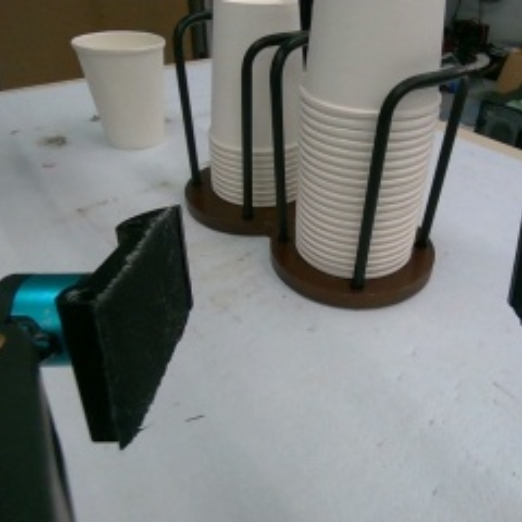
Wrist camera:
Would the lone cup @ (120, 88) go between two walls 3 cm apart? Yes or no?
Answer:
No
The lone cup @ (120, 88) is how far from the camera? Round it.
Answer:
Around 41 cm
